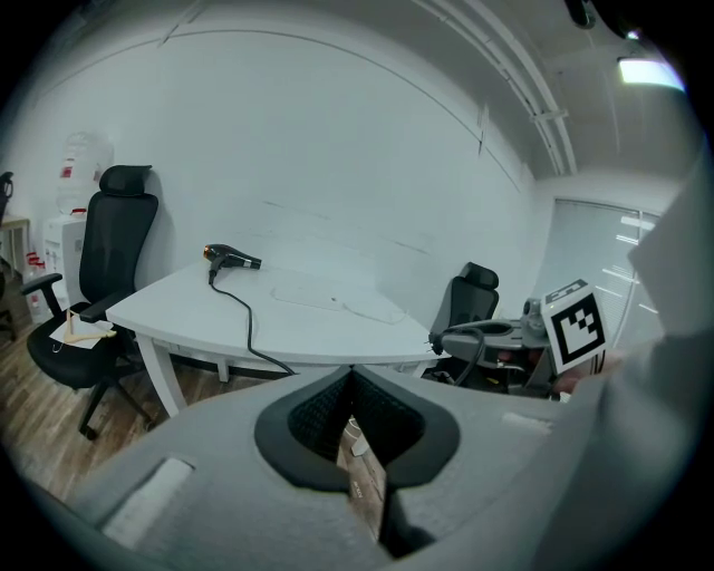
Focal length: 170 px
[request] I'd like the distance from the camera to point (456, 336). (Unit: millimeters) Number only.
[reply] 189
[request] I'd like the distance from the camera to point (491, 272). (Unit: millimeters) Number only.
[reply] 1196
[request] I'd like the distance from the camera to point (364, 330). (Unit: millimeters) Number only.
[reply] 457
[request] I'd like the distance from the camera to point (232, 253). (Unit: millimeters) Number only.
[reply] 583
